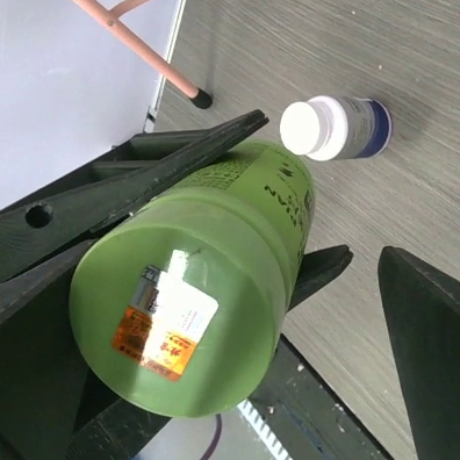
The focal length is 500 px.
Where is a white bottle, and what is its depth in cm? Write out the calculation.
Location: (331, 127)
Endpoints: (336, 98), (336, 158)
Size in the image = 158 − 98 = 60 px
Real size ≈ 4.5 cm
Depth = focal length × real size ÷ size in the image = 500 × 4.5 ÷ 60 = 37.5 cm
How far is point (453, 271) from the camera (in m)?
0.39
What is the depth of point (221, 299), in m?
0.11
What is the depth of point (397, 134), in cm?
41.0
